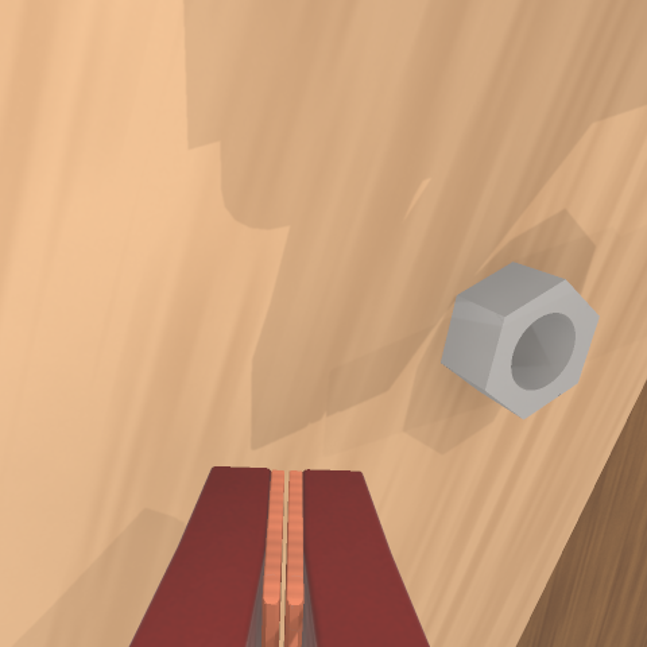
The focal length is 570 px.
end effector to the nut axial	2.5 centimetres.
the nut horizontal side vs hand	Right.
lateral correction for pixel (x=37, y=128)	Left.
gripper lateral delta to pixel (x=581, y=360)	Right by 6.0 centimetres.
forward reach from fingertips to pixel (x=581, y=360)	3.4 centimetres.
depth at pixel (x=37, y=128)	7.6 centimetres.
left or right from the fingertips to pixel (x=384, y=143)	Right.
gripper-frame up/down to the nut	Up by 2.3 centimetres.
